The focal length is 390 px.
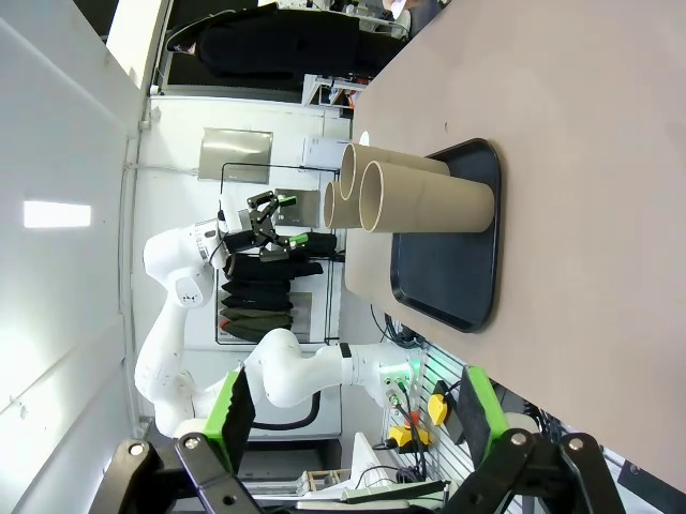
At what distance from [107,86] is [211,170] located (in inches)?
61.99

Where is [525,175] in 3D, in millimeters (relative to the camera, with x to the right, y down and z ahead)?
(207, -110, 409)

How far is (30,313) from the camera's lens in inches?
72.69

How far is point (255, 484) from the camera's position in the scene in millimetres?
4508

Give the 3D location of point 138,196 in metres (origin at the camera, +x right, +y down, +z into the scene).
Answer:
(-2.259, -0.801, 3.763)

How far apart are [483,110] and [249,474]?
220.82 inches

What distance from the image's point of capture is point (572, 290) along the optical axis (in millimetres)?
338

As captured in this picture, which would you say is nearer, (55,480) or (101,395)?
(55,480)

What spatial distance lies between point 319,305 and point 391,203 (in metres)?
4.004

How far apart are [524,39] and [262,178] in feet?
13.019

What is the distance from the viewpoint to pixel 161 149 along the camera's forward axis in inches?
147.25

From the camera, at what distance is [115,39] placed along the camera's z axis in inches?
120.55

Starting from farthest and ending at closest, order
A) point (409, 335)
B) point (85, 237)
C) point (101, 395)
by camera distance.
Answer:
point (101, 395), point (85, 237), point (409, 335)

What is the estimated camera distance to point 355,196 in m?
0.552

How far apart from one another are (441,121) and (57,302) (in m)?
2.813

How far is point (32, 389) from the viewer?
177.4 centimetres

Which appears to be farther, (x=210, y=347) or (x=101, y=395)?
(x=210, y=347)

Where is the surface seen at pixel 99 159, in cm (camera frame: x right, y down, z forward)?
(-211.0, -94.8, 275.3)

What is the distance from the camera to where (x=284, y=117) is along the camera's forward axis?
13.335ft

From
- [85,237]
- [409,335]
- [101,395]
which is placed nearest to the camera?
[409,335]

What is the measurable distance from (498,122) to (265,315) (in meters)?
3.738

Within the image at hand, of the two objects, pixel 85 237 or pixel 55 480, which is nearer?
pixel 55 480

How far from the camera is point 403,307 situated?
0.750 metres
